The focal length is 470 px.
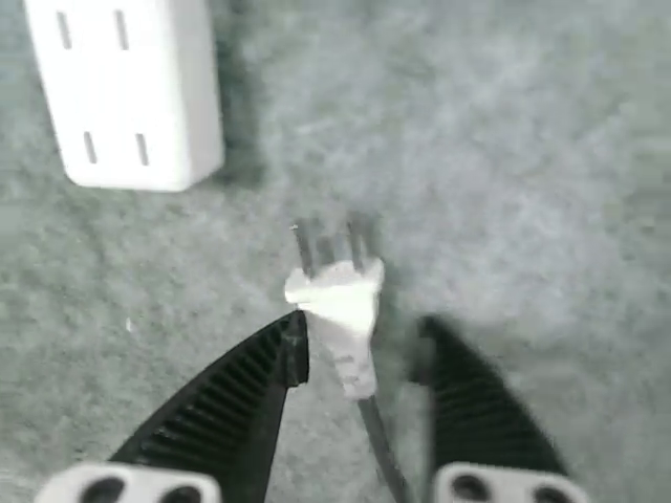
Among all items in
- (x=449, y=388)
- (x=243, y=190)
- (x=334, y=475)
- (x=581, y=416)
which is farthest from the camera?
(x=334, y=475)

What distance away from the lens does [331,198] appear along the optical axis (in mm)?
122

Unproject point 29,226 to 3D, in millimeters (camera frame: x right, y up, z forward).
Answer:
(-87, 6, 138)

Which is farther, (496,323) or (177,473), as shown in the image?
(496,323)

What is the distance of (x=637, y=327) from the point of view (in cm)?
12.9

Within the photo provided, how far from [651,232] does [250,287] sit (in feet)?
0.345

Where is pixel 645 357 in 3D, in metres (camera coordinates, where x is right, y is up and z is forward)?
(0.088, -0.031, 0.134)

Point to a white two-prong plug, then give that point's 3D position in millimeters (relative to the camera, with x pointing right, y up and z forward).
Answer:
(338, 293), at (2, -13, 128)

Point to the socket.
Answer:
(126, 90)

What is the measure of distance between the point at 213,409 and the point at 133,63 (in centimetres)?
7.2

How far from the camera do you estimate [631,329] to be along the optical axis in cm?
13.0

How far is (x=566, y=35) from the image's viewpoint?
100 mm

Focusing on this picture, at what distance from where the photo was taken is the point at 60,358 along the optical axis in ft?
0.532

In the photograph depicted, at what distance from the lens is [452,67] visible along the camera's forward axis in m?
0.105

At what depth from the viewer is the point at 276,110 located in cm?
11.4

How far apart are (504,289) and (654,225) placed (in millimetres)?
38

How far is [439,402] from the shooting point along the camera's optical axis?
0.312ft

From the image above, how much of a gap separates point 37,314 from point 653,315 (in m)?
0.182

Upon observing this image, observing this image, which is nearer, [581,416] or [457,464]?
[457,464]
